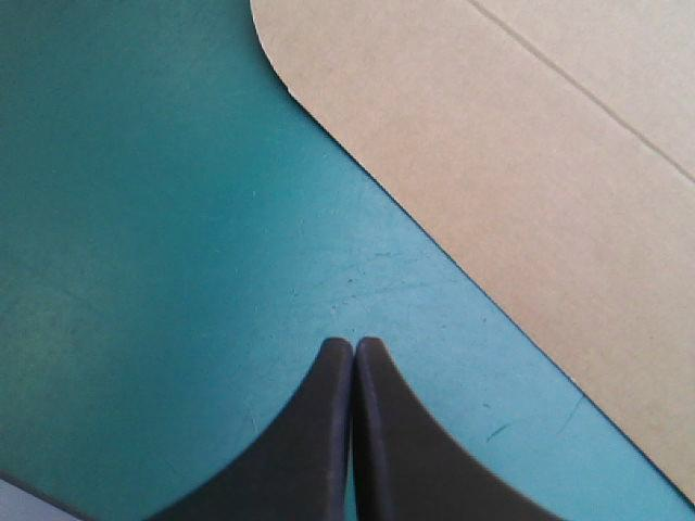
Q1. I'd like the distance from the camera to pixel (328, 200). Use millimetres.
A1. Around 276 mm.

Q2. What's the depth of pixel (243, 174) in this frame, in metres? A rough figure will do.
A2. About 0.28 m from the camera.

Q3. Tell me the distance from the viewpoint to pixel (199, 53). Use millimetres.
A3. Roughly 309 mm from the viewpoint.

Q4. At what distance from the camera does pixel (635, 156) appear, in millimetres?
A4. About 273 mm from the camera.

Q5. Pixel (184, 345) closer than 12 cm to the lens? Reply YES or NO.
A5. NO

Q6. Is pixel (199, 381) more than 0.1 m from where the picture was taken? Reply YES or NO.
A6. YES

